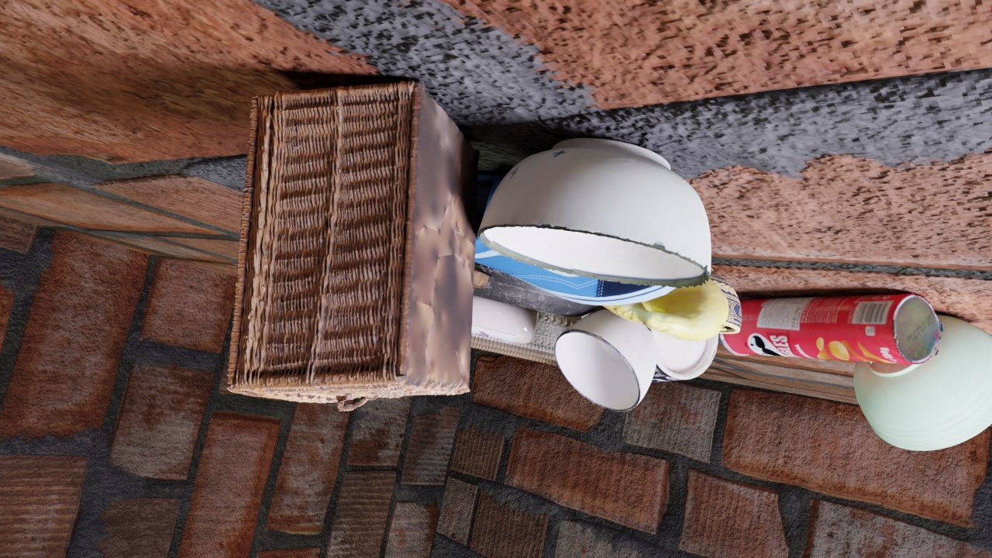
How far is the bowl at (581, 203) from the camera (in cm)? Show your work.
Opposite edges: (484, 213), (711, 257)
True size parallel to the image plane ≈ 15.5 cm
Size in pixels = √((711 − 484)² + (257 − 213)²) = 231 px
Focal length ≈ 710 px
Depth = focal length × true size ÷ size in pixels = 710 × 15.5 ÷ 231 = 47.6 cm
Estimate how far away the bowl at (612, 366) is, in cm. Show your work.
Opposite edges: (555, 358), (657, 358)
True size parallel to the image plane ≈ 11.6 cm
Size in pixels = 657 − 555 = 102 px
Depth = focal length × true size ÷ size in pixels = 710 × 11.6 ÷ 102 = 80.7 cm
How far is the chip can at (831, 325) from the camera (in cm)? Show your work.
Opposite edges: (720, 336), (940, 336)
True size parallel to the image plane ≈ 23.8 cm
Size in pixels = 940 − 720 = 220 px
Depth = focal length × true size ÷ size in pixels = 710 × 23.8 ÷ 220 = 76.8 cm
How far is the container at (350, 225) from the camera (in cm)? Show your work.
Opposite edges: (348, 86), (348, 410)
True size parallel to the image plane ≈ 20.6 cm
Size in pixels = 410 − 86 = 324 px
Depth = focal length × true size ÷ size in pixels = 710 × 20.6 ÷ 324 = 45.1 cm
